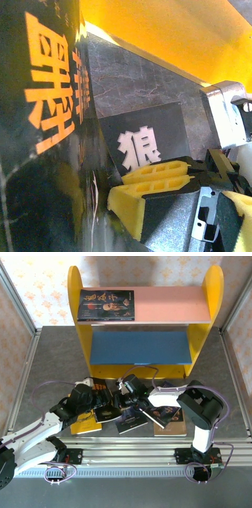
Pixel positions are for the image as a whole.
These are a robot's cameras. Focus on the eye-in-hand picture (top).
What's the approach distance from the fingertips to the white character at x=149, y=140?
11.7 centimeters

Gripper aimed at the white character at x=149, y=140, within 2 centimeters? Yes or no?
no

